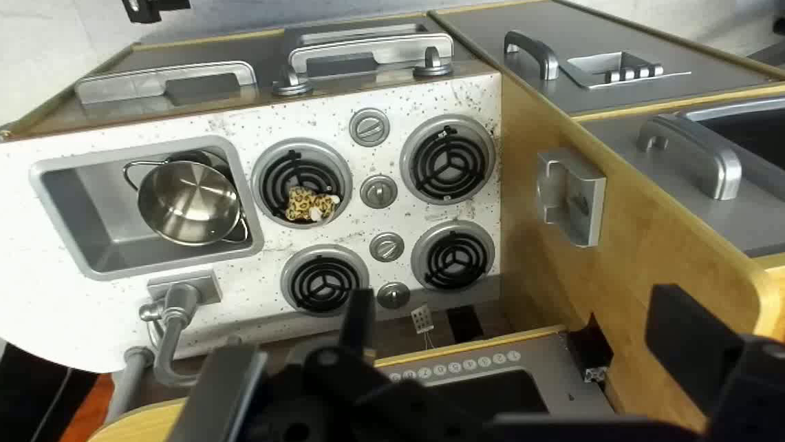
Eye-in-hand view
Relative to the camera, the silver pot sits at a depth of 68.5cm.
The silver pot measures 13.0cm across.
